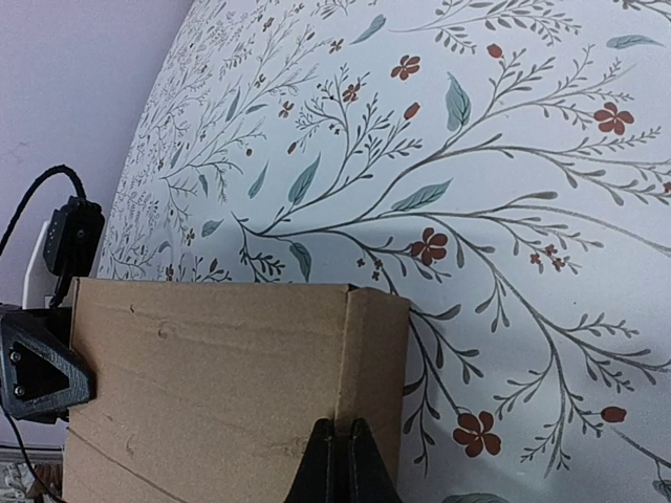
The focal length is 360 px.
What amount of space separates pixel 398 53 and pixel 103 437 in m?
0.251

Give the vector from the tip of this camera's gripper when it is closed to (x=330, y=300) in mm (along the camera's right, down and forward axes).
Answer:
(-3, -39, 5)

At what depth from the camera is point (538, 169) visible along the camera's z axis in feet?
0.373

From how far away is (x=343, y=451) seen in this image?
83 mm

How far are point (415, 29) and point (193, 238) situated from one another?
223mm

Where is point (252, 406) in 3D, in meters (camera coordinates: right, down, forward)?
(-0.026, 0.049, 0.102)

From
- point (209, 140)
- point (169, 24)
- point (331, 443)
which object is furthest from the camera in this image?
point (169, 24)

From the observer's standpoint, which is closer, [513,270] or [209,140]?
[513,270]

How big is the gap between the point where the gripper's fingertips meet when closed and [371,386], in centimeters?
1.7

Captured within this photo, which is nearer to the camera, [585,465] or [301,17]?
[585,465]

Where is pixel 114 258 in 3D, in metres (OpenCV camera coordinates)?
(-0.325, 0.013, 0.455)

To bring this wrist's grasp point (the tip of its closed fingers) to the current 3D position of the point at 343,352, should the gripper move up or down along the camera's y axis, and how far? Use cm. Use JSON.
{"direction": "up", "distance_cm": 2.5}

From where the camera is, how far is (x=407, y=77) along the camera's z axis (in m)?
0.164

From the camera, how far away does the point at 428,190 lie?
0.472 ft

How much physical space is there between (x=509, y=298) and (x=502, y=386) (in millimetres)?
31

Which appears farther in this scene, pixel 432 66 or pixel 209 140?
pixel 209 140

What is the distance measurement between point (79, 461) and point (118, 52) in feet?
2.283

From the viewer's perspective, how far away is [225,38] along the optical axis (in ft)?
1.169

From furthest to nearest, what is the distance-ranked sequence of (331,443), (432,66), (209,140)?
(209,140), (432,66), (331,443)

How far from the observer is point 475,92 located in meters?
0.137

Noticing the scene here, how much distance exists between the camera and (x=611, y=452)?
0.076 m

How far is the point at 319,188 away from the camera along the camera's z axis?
0.187 metres

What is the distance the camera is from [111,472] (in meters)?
0.126

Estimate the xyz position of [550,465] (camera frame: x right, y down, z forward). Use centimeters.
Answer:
(7.0, 7.1, 8.8)

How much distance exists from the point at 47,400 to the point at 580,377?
25.0cm

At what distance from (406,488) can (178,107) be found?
18.16 inches

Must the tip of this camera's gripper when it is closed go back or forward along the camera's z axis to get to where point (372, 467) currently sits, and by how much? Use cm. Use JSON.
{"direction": "back", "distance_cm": 2.5}
